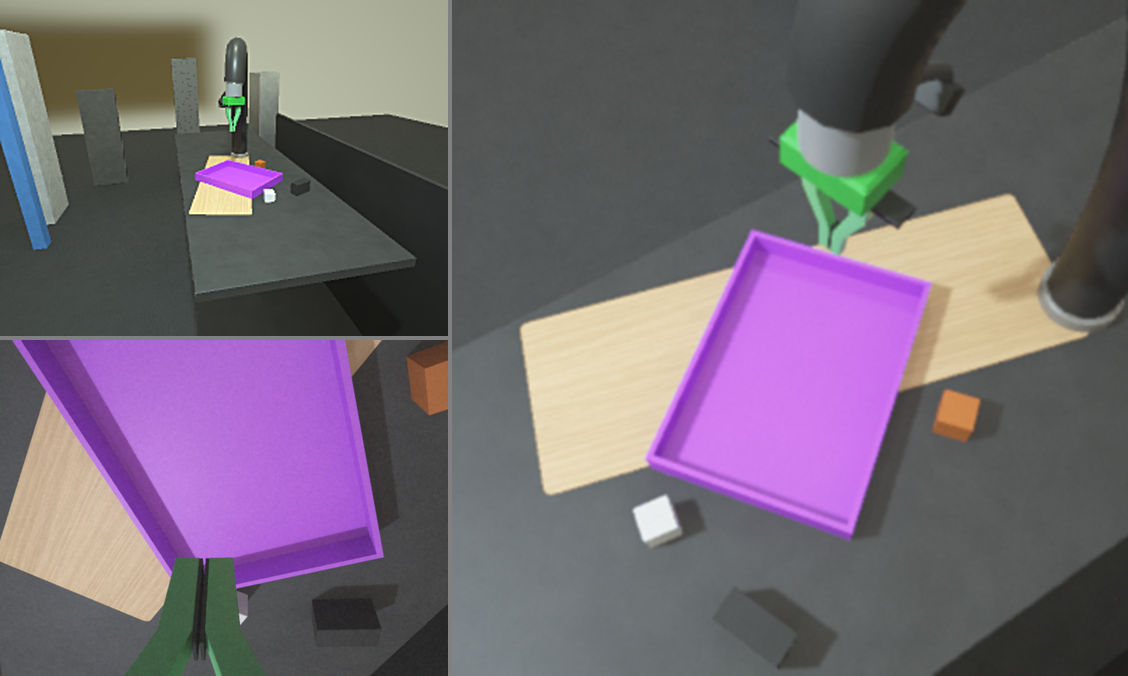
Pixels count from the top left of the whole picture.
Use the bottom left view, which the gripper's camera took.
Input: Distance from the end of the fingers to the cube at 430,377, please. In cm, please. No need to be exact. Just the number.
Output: 22
